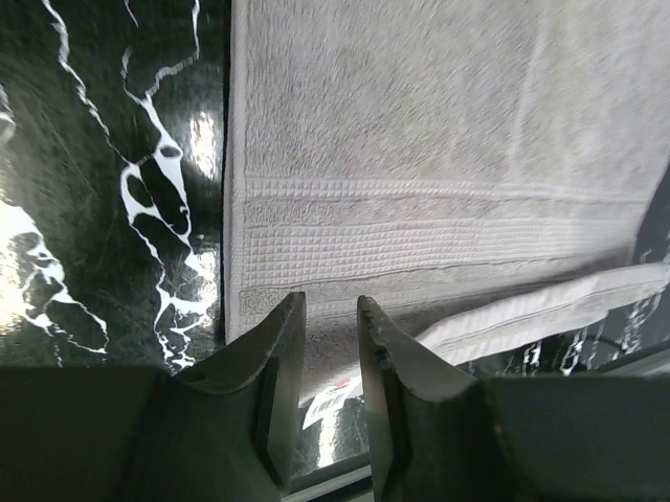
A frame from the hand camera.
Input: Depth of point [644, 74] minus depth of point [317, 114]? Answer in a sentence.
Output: The depth gap between point [317, 114] and the farther point [644, 74] is 108 millimeters.
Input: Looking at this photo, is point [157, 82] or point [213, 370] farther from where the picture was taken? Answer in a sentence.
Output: Of point [157, 82] and point [213, 370], the more remote from the camera is point [157, 82].
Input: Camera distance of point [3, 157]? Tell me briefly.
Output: By my estimate, point [3, 157] is 137 millimeters from the camera.
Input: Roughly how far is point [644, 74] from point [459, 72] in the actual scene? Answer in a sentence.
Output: Point [459, 72] lies at a distance from point [644, 74] of about 180 millimeters.
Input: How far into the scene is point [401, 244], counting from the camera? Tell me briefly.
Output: The distance from the camera to point [401, 244] is 234 millimeters.
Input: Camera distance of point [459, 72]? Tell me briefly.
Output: Point [459, 72] appears at a camera distance of 214 millimeters.
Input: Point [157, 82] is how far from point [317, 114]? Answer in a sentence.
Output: The real-world distance between point [317, 114] and point [157, 82] is approximately 68 millimeters.
